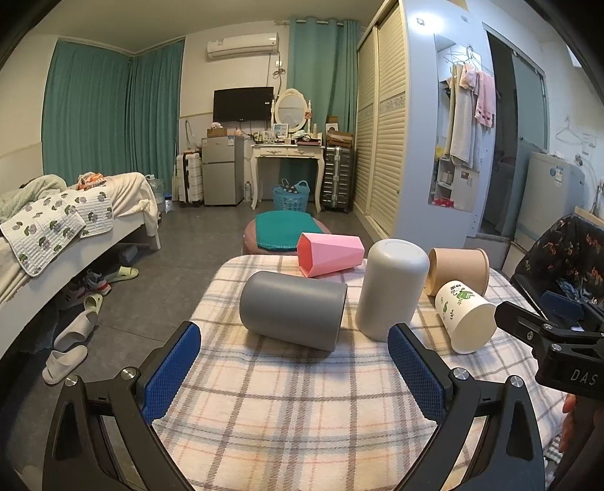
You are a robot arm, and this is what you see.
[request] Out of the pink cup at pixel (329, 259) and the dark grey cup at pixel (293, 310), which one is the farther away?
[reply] the pink cup
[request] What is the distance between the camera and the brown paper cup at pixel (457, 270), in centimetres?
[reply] 27.5 centimetres
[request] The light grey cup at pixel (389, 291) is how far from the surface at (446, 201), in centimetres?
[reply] 140.7 centimetres
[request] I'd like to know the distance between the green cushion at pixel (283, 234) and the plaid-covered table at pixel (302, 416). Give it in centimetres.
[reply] 50.9 centimetres
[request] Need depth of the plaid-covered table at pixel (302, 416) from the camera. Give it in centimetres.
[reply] 15.7 centimetres
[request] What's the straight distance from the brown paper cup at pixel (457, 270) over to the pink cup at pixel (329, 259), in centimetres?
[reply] 19.4 centimetres
